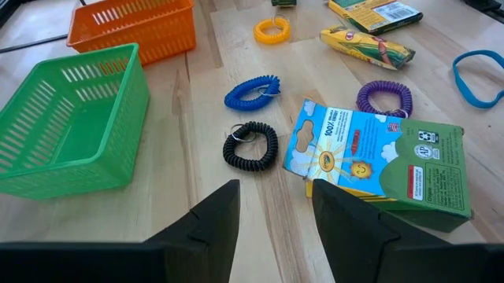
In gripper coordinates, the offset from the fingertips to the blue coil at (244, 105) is 20 mm left, 4 mm up and 155 mm forward.
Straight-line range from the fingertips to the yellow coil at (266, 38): 264 mm.
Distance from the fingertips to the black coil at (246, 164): 102 mm.
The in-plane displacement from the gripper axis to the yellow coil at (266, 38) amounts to 4 mm right and 71 mm up.
